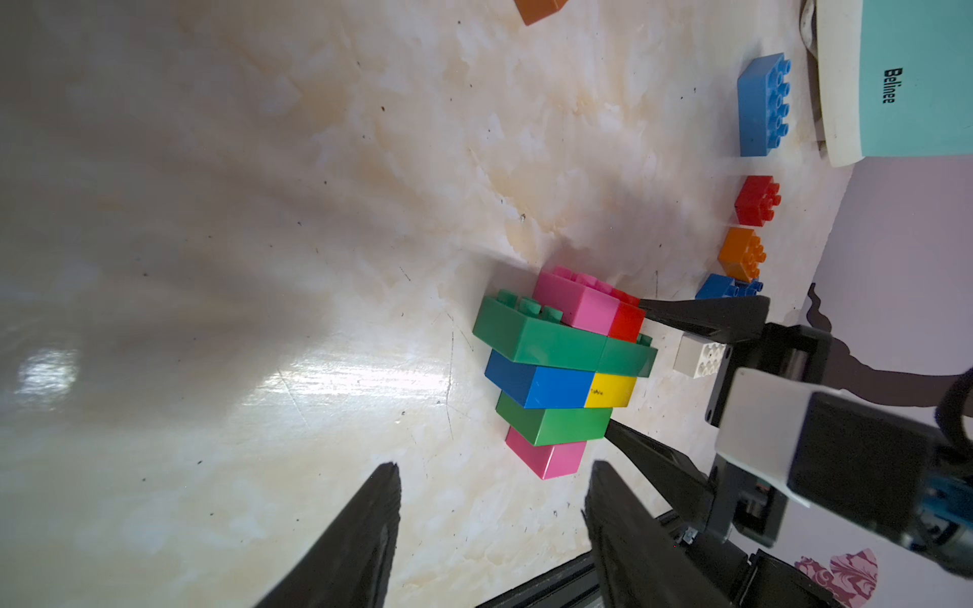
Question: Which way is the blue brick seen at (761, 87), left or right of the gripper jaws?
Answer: right

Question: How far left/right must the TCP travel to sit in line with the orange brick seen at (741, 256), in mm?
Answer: 228 mm to the right

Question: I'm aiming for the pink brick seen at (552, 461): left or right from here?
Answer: right

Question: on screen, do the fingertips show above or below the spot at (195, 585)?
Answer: above

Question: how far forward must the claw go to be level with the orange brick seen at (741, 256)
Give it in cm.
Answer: approximately 22.6 cm

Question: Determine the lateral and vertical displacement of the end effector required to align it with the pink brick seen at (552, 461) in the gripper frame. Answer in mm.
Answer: 33 mm to the right, 68 mm down

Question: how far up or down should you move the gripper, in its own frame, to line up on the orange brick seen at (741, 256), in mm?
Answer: 24 mm down

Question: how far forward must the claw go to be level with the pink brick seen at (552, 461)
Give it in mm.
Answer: approximately 60 mm

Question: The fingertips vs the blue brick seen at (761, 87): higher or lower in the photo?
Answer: lower

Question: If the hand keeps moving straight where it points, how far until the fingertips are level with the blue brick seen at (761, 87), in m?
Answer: approximately 0.230 m

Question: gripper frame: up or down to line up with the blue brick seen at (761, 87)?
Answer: up

